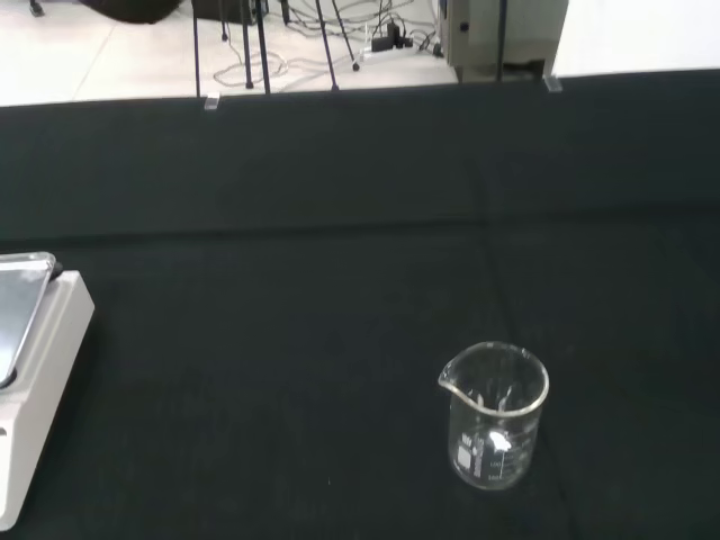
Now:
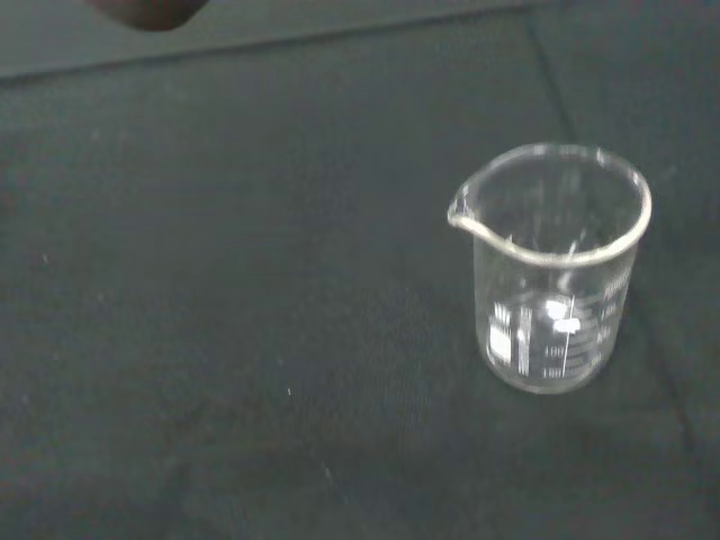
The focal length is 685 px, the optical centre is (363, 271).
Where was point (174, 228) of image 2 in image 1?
[244, 364]
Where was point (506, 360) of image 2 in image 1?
[467, 468]
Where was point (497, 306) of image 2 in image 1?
[464, 435]
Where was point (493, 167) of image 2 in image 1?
[464, 352]
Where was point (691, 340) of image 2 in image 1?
[576, 461]
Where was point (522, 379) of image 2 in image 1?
[476, 480]
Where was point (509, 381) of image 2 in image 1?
[467, 481]
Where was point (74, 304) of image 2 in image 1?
[178, 414]
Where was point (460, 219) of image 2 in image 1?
[445, 383]
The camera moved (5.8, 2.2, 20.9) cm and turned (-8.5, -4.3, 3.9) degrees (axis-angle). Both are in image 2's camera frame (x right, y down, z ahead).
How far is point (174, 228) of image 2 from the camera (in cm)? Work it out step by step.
Match in image 1: (244, 364)
Lens distortion: small
Corrected for the turn = (244, 364) rotated by (8.5, 4.3, -3.9) degrees = (300, 267)
Shift in x = 300 - 174 = 126 px
Pixels from centre = 300 - 363 = -63 px
Depth = (focal length * move right - pixels from centre * move ahead) / shift = (685 * 5.8 - (-63) * 20.9) / 126 = (3973 - (-1316.7)) / 126 = 5289.7 / 126 = 42.0 cm
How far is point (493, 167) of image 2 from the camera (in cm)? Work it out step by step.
Match in image 1: (464, 352)
Lens distortion: small
Corrected for the turn = (464, 352) rotated by (8.5, 4.3, -3.9) degrees = (518, 242)
Shift in y = 242 - 167 = 75 px
Pixels from centre = 242 - 271 = -29 px
Depth = (focal length * move down - pixels from centre * move ahead) / shift = (685 * 2.2 - (-29) * 20.9) / 75 = (1507 - (-606.1)) / 75 = 2113.1 / 75 = 28.2 cm
